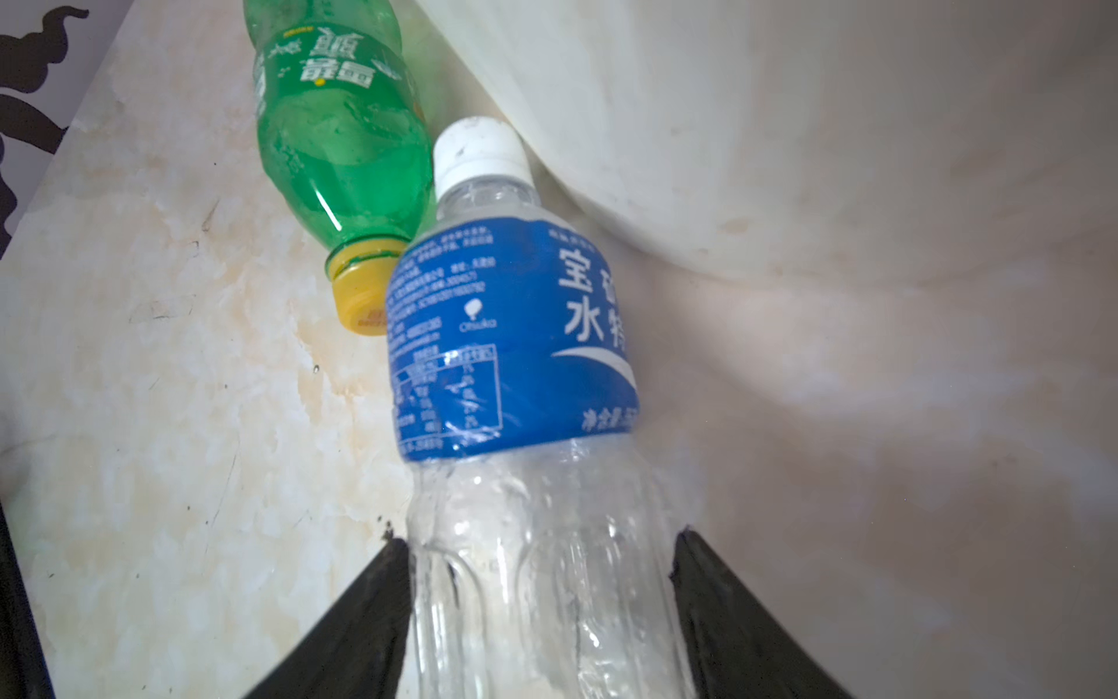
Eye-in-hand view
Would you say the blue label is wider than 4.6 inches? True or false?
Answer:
False
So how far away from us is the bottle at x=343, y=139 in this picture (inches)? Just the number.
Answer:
5.0
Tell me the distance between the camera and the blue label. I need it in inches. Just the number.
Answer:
3.0
